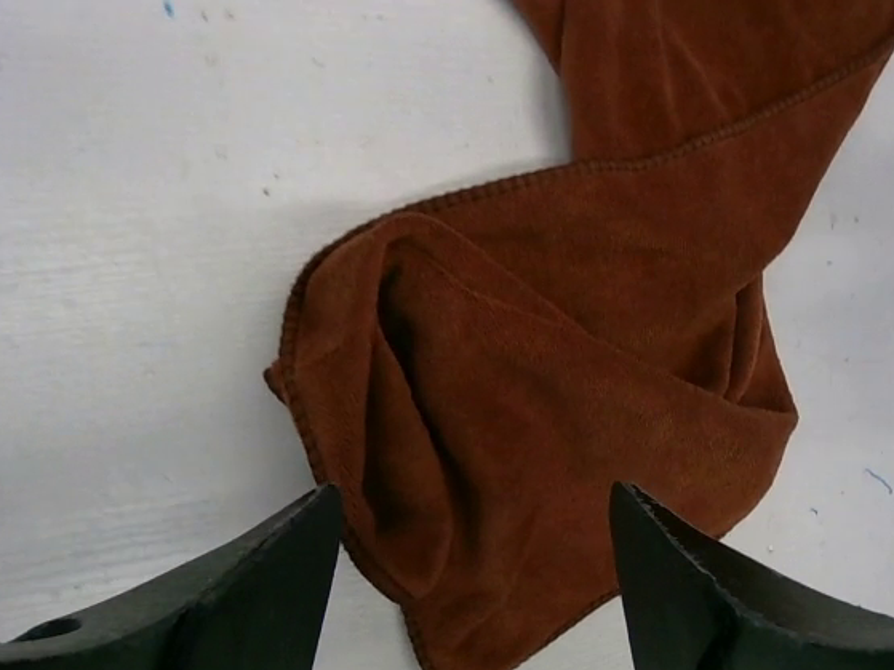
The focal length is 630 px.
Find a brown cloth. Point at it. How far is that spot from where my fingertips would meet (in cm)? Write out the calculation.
Where the fingertips would meet: at (476, 492), depth: about 14.8 cm
Brown cloth: at (517, 344), depth: about 20.1 cm
Ahead = object depth - fingertip depth = 20.1 - 14.8 = 5.3 cm
Right of the fingertips: about 1.0 cm
Down from the fingertips: about -3.9 cm
Distance = sqrt(ahead^2 + right^2 + down^2) = sqrt(5.3^2 + 1.0^2 + (-3.9)^2) = 6.7 cm
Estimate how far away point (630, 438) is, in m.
0.234
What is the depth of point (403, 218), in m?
0.183
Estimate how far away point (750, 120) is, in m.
0.261
